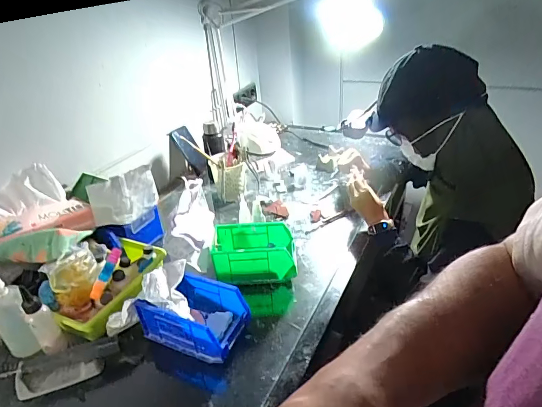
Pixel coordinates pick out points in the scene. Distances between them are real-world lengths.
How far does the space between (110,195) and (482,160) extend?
732 millimetres

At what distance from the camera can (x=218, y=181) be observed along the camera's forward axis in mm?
1044

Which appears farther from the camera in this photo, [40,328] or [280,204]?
[280,204]

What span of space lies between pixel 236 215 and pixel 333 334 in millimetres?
393

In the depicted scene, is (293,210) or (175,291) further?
(293,210)

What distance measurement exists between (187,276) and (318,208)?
1.401 ft

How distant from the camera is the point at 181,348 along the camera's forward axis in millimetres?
653

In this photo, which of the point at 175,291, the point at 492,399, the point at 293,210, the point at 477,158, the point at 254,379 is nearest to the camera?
the point at 492,399

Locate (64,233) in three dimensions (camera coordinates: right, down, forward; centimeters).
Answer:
(-38.2, 5.6, 70.5)

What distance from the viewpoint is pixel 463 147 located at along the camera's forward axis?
0.72 meters

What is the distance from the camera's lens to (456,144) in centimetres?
72.6

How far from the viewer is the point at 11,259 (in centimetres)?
70.1

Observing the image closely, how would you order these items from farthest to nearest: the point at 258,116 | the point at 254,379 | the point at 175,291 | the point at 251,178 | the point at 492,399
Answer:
1. the point at 258,116
2. the point at 251,178
3. the point at 175,291
4. the point at 254,379
5. the point at 492,399

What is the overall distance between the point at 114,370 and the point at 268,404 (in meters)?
0.28

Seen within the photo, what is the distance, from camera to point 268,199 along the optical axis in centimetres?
103.6

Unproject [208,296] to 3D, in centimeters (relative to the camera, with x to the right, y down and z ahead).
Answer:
(-11.4, 16.9, 69.8)

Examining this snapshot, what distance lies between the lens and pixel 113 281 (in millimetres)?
702

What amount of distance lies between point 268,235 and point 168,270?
9.19 inches

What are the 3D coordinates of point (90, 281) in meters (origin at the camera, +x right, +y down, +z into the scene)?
(-0.338, 0.147, 0.714)

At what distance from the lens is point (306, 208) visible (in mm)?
1001

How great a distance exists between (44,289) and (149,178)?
31.1 cm

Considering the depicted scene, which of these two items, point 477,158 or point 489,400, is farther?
point 477,158

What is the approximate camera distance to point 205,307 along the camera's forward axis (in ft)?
2.29
